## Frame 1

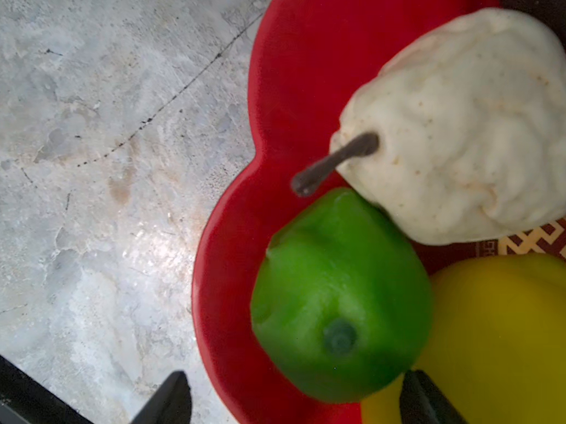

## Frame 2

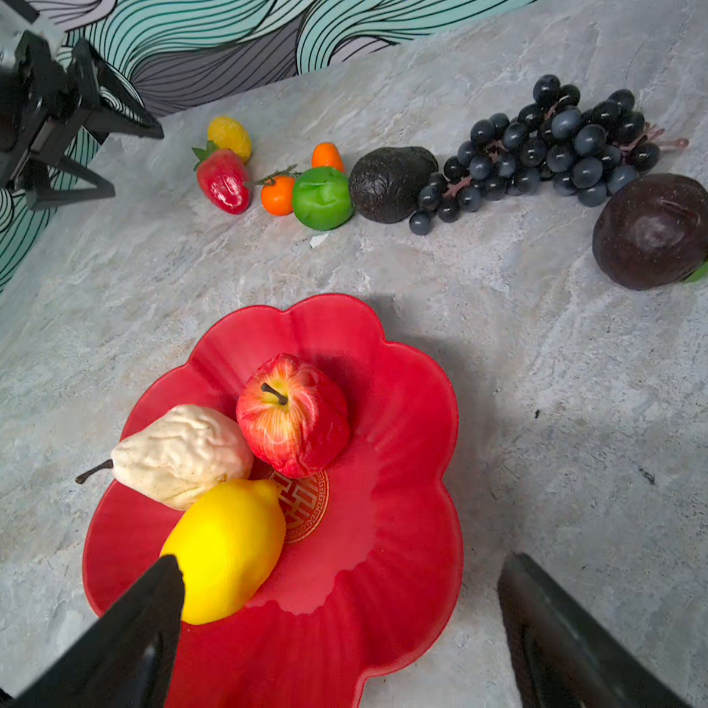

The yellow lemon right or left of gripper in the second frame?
left

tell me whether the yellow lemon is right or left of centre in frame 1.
right

